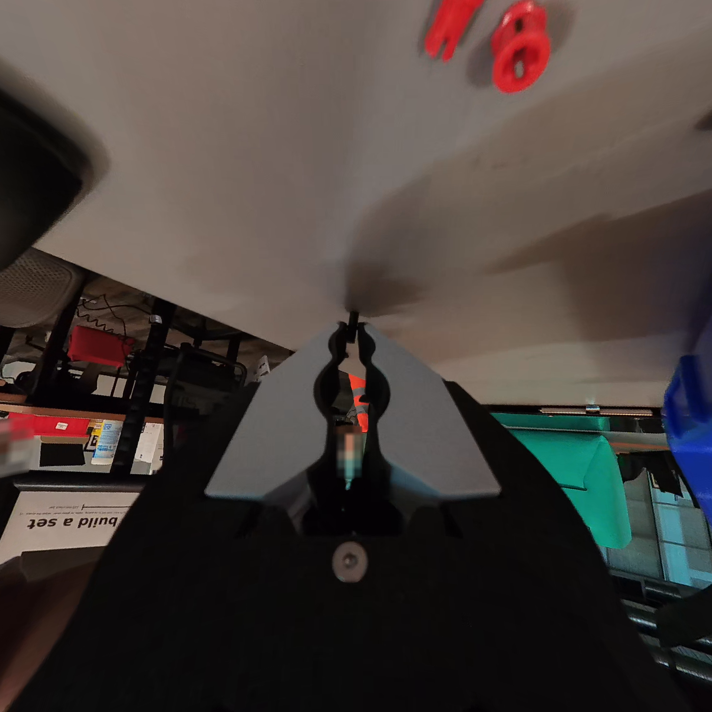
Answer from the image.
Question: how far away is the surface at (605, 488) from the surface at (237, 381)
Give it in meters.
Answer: That's roughly 1.861 metres.

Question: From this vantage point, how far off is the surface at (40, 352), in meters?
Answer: That's 3.141 metres.

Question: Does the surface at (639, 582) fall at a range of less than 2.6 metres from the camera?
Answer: No.

